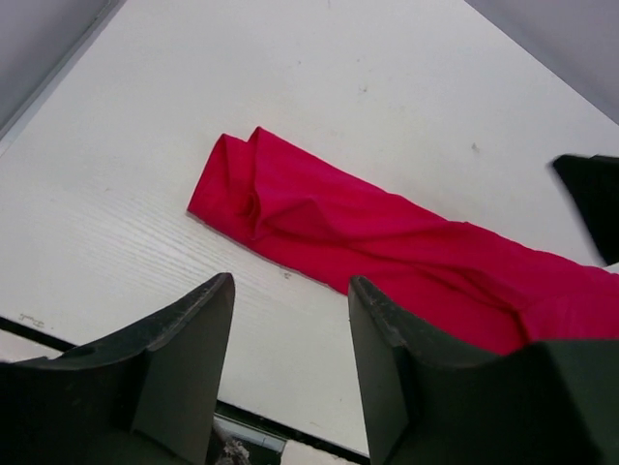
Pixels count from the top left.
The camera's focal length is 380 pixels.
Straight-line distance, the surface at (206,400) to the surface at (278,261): 299 mm.
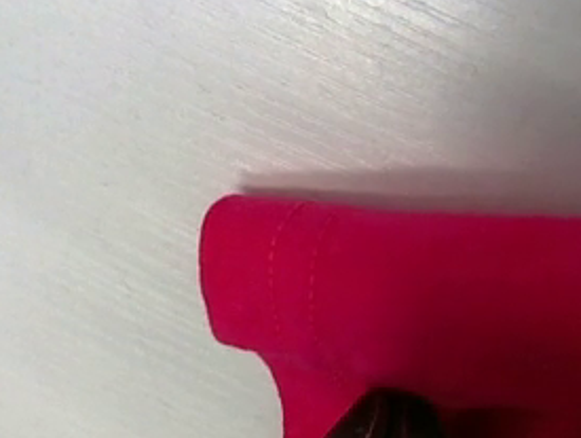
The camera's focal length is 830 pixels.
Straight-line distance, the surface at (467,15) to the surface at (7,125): 81 mm.
